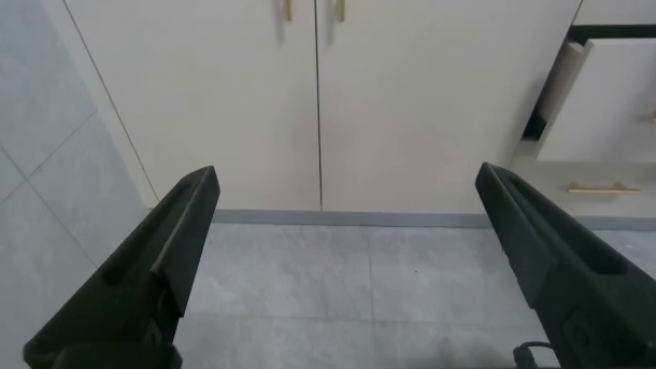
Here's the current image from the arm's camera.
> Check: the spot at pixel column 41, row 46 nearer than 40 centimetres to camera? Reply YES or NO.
NO.
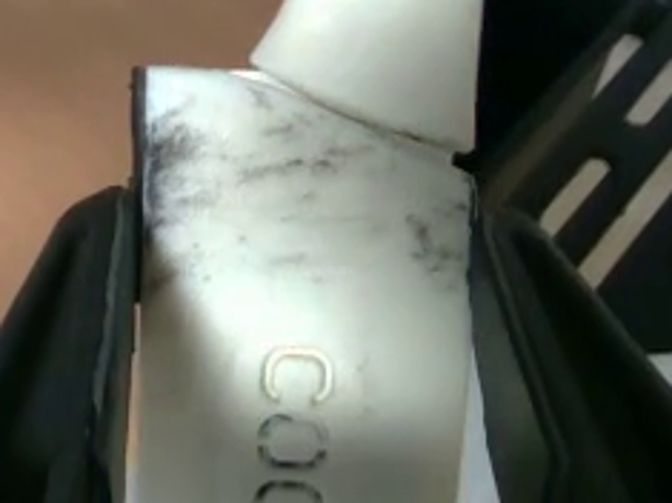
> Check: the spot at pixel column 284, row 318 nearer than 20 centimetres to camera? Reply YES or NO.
YES.
